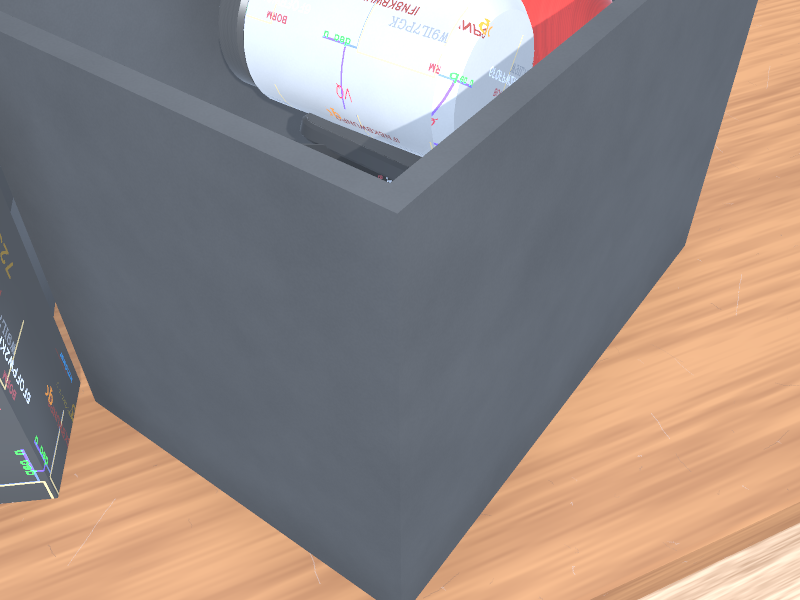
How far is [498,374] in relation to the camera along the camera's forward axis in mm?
335

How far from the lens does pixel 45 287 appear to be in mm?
489

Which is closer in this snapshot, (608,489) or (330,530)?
(330,530)

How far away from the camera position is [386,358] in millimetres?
255

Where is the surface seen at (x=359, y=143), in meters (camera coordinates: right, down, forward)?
(-0.017, -0.065, 0.358)

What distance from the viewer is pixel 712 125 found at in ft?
1.509

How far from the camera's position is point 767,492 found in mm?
410

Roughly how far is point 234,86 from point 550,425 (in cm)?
23.3

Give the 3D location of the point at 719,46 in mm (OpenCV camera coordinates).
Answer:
(150, -119, 402)

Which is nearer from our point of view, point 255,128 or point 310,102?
point 255,128

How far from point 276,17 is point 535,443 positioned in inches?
9.29

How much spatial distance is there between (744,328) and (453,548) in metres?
0.220

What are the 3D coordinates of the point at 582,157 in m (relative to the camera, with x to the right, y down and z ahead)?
(0.066, -0.051, 0.309)

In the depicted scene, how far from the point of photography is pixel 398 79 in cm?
32.0

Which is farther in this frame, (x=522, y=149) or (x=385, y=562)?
(x=385, y=562)

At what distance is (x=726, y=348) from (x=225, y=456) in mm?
278

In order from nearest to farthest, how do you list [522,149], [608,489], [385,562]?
[522,149]
[385,562]
[608,489]

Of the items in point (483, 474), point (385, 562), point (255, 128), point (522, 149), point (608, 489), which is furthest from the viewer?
point (608, 489)

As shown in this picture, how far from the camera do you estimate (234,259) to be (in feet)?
0.904

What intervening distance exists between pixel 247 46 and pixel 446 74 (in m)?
0.097

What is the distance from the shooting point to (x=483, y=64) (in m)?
0.322

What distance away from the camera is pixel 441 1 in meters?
0.317

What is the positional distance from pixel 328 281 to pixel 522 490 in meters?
0.205
